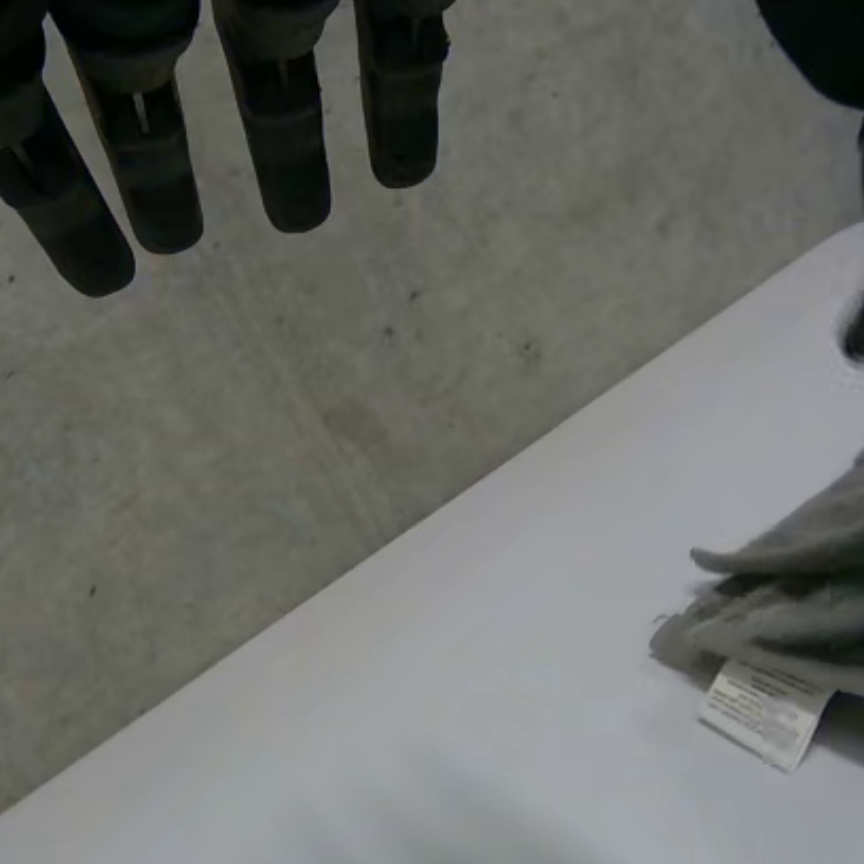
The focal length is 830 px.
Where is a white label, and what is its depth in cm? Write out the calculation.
Position in the image: (765, 706)
Edges: (712, 686), (813, 732)
Apparent span = √((813 − 712)² + (732 − 686)²) = 111 px
True span ≈ 3.8 cm
Distance from the camera = focal length × true span / apparent span = 830 × 3.8 / 111 = 28.4 cm
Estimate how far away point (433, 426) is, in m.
0.72
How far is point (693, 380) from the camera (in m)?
0.68
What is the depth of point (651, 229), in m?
0.82
